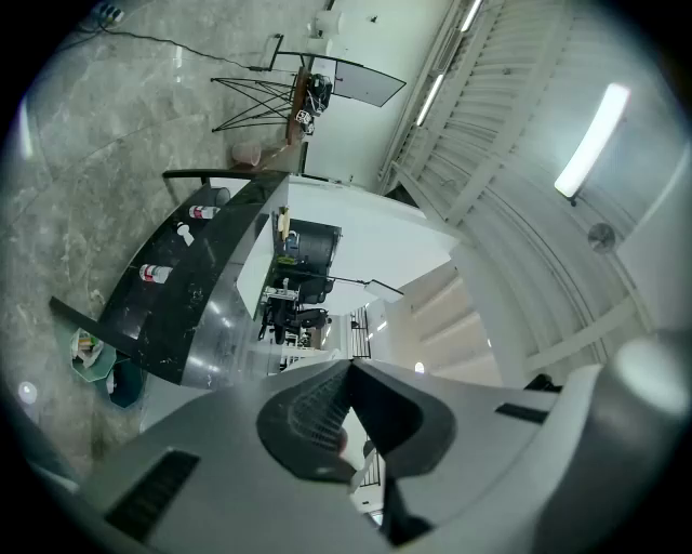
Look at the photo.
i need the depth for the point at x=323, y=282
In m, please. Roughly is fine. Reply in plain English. The camera is separated from the point at x=323, y=282 by 2.5 m.
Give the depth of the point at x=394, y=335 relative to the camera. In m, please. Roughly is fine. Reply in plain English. The camera sees the point at x=394, y=335 at a depth of 7.6 m.
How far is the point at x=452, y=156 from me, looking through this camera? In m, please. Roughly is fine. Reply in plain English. In this image, the depth of the point at x=452, y=156 is roughly 2.1 m.
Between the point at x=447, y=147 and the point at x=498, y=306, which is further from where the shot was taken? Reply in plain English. In this photo, of the point at x=498, y=306 and the point at x=447, y=147, the more distant one is the point at x=447, y=147.
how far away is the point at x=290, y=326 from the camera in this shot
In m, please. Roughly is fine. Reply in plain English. From the lens, the point at x=290, y=326 is about 2.5 m away.
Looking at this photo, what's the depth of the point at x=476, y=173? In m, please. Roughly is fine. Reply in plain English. The point at x=476, y=173 sits 1.5 m from the camera.
